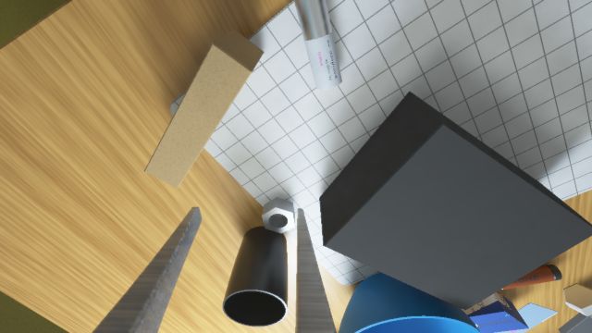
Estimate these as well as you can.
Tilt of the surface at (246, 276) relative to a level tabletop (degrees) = 88 degrees
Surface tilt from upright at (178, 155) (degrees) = 90 degrees
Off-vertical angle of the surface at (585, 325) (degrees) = 89 degrees
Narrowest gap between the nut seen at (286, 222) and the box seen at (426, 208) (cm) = 2.9 cm
